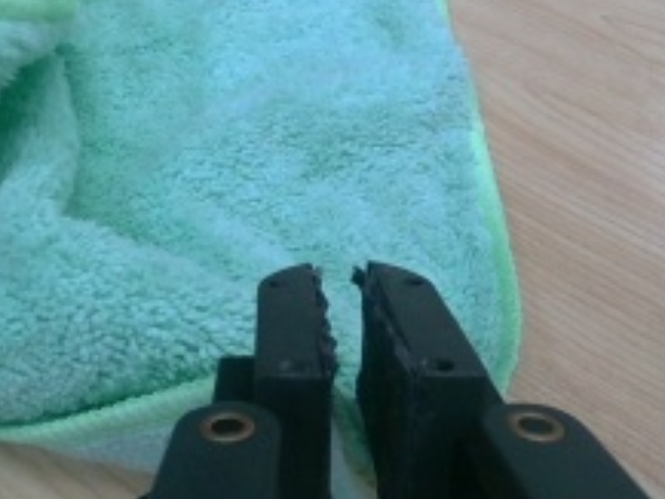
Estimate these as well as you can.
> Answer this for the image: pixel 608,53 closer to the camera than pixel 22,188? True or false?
false
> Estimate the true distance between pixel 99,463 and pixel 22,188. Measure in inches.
2.9
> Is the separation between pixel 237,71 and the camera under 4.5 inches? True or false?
false
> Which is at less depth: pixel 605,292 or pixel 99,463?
pixel 99,463
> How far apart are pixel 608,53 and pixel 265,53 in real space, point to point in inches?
4.5
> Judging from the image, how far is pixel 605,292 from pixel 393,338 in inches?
4.3
